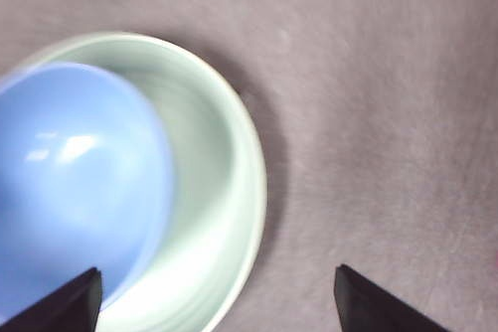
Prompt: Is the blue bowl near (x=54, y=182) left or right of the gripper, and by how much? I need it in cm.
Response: 10.6 to the left

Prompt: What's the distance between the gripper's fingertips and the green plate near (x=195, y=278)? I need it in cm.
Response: 13.4

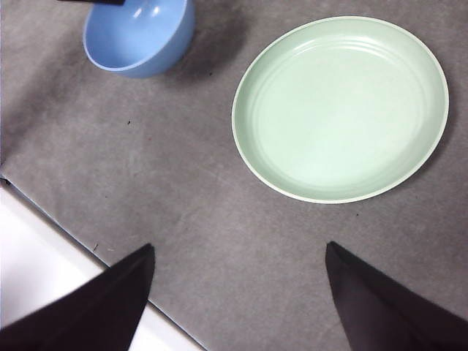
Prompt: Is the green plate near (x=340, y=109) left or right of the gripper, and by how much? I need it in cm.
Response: 10.3 to the right

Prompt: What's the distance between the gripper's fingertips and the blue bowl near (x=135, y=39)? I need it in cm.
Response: 40.3

